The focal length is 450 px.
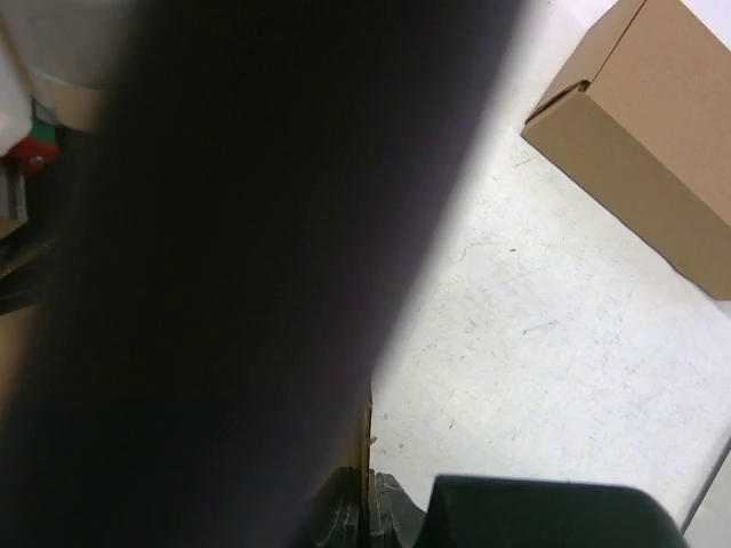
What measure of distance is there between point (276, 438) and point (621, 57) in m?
0.247

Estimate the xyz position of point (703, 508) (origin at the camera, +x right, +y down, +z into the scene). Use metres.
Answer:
(0.196, 0.136, 0.257)

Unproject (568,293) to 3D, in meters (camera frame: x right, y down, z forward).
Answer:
(0.120, 0.013, 0.263)

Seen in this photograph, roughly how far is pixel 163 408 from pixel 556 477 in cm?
21.4

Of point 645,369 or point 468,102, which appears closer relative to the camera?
point 468,102

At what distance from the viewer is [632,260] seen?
27.6 centimetres

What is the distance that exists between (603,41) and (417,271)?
0.496ft

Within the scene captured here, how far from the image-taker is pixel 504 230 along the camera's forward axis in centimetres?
25.4

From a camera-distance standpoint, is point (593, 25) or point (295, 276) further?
point (593, 25)

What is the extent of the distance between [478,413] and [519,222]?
0.110 metres

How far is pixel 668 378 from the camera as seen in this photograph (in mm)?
278

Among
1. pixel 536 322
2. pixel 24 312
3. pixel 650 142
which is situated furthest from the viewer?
pixel 536 322

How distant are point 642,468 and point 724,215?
155 millimetres

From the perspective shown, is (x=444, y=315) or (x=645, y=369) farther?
(x=645, y=369)

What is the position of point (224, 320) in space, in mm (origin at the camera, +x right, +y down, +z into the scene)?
(-62, 21, 202)

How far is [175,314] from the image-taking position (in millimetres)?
198

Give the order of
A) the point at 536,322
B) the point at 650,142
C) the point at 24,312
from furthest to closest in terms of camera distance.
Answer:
1. the point at 536,322
2. the point at 650,142
3. the point at 24,312

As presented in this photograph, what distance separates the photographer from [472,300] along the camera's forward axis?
0.246 m

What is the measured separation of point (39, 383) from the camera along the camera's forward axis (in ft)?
0.616

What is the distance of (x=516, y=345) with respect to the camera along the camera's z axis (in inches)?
9.92

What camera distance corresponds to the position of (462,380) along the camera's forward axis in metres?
0.242

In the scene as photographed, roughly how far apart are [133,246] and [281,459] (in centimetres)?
11.5

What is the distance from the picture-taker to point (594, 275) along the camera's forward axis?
0.880 feet
